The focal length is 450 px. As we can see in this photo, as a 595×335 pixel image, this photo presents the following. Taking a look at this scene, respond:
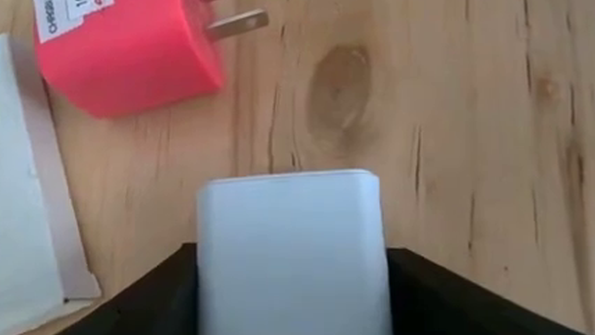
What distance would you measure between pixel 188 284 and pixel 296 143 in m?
0.052

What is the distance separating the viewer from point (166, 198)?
12.2 cm

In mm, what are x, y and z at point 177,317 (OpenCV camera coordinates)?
(-21, 26, 76)

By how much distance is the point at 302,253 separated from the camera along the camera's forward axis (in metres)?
0.088

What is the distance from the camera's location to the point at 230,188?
0.093 m

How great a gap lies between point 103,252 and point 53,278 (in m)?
0.018

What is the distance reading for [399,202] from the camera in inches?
4.52

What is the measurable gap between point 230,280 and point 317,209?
0.073 feet

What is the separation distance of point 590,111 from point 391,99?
0.046 meters

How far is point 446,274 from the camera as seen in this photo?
0.089 metres

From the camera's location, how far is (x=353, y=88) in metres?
0.124

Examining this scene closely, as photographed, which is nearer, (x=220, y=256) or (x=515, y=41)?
(x=220, y=256)

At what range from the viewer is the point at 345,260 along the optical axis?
88 millimetres

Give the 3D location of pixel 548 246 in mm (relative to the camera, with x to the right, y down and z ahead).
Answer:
(57, 18, 108)

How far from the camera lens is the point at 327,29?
0.425 ft

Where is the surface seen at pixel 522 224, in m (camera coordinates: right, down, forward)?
(0.052, 0.013, 0.110)

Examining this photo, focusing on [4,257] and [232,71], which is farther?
[232,71]

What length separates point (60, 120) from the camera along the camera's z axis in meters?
0.132

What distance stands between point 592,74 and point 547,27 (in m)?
0.016

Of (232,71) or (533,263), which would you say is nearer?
(533,263)
